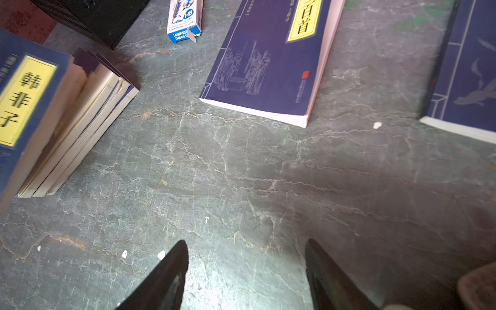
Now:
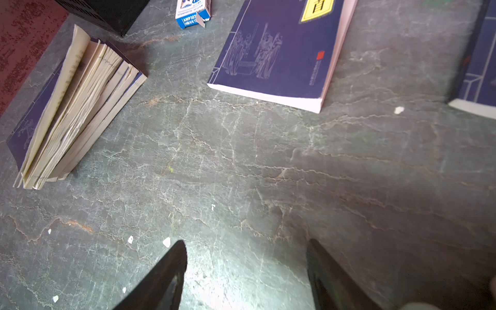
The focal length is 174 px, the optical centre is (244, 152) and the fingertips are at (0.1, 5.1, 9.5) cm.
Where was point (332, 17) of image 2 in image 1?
[315, 39]
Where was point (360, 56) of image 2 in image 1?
[342, 74]
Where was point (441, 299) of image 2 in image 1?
[416, 299]
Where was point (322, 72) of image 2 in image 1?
[307, 91]
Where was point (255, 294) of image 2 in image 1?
[248, 303]
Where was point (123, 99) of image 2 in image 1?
[114, 112]
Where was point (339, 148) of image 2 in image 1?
[325, 160]
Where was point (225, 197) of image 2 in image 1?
[218, 210]
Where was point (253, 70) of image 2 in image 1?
[243, 86]
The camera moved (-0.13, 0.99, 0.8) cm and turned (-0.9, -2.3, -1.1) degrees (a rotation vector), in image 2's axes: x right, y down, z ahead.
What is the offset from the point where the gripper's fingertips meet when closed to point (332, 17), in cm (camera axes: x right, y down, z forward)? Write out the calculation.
Match in image 1: (315, 39)
Lens distortion: small
With the camera's turn undone = (315, 39) rotated by (0.9, 2.3, 1.1) degrees = (326, 35)
Disparity in y = 35 - 17 = 18 px
Pixels from centre = 35 - 152 = -117 px
Depth = (focal length * move down - pixels from centre * move ahead) / disparity = (174 * 0.99 - (-117) * 0.8) / 18 = (172.26 - (-93.6)) / 18 = 265.86 / 18 = 14.8 cm
Right of the camera ≈ 7.5 cm
Down from the camera ≈ -10.8 cm
Offset = (right, down, depth) - fingertips = (7.5, -10.8, 14.8) - (0.1, 5.1, 9.5) = (7.4, -15.9, 5.3) cm
If I closed now, would that point be between the fingertips? no
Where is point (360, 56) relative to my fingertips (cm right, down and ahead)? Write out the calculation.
Match in image 1: (342, 74)
Lens distortion: small
With the camera's turn undone = (342, 74) rotated by (0.9, 2.3, 1.1) degrees = (354, 71)
Disparity in y = 71 - 56 = 15 px
Pixels from centre = 71 - 152 = -81 px
Depth = (focal length * move down - pixels from centre * move ahead) / disparity = (174 * 0.99 - (-81) * 0.8) / 15 = (172.26 - (-64.8)) / 15 = 237.06 / 15 = 15.8 cm
Right of the camera ≈ 10.5 cm
Down from the camera ≈ -8.1 cm
Offset = (right, down, depth) - fingertips = (10.5, -8.1, 15.8) - (0.1, 5.1, 9.5) = (10.4, -13.2, 6.3) cm
If I closed now, would that point be between the fingertips? no
